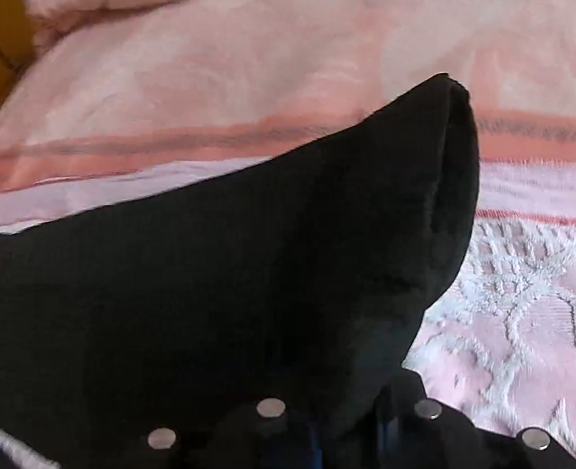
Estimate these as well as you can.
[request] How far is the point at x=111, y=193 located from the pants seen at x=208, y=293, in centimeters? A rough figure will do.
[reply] approx. 18cm
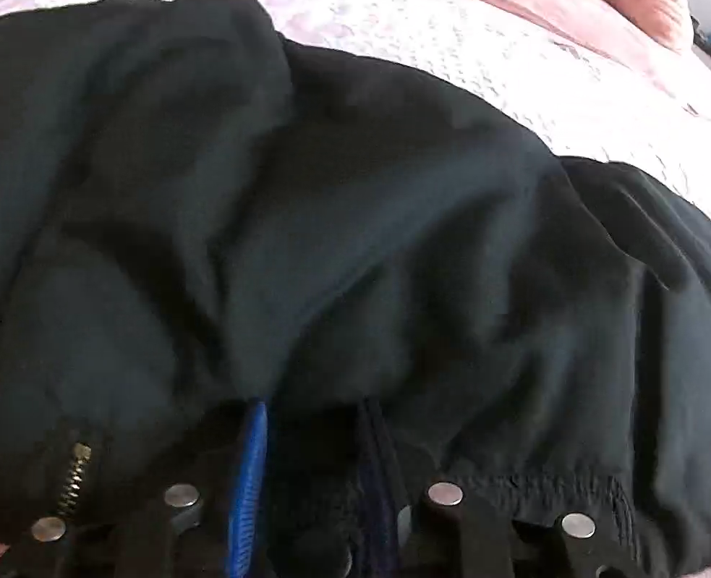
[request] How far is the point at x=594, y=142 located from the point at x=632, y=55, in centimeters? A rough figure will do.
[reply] approx. 40cm
